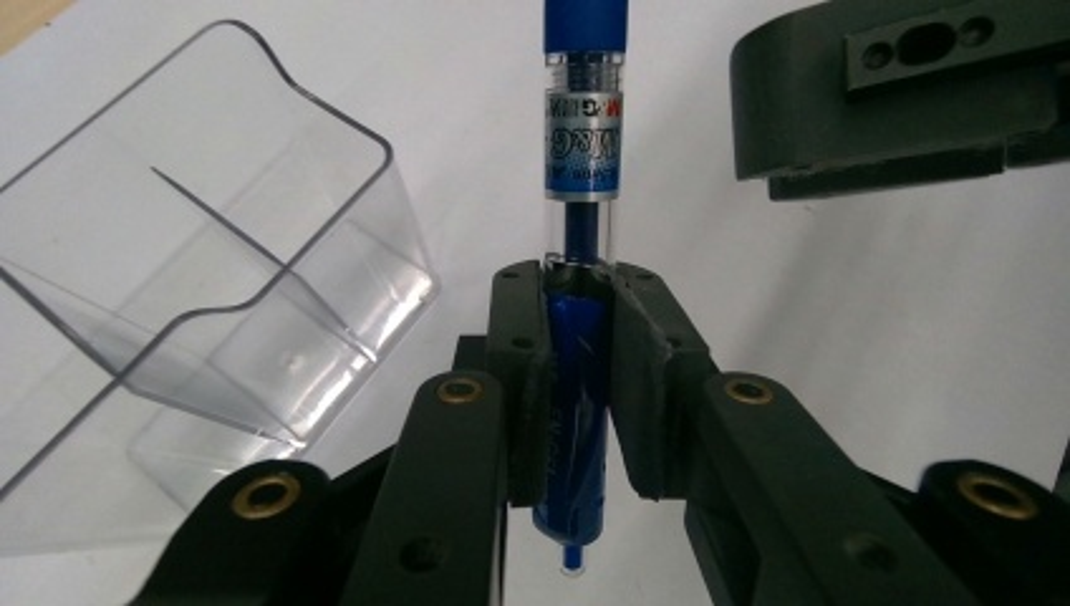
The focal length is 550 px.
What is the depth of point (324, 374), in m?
0.186
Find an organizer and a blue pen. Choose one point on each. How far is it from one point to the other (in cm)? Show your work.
Organizer: at (213, 253), depth ≈ 23.3 cm
Blue pen: at (581, 488), depth ≈ 11.1 cm
Difference in the image plane ≈ 15.9 cm
Depth difference = 23.3 - 11.1 = 12.2 cm
Total distance = √(difference in the image plane² + depth difference²) = √(15.9² + 12.2²) = 20.0 cm
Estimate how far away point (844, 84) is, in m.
0.077
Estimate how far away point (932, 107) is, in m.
0.074
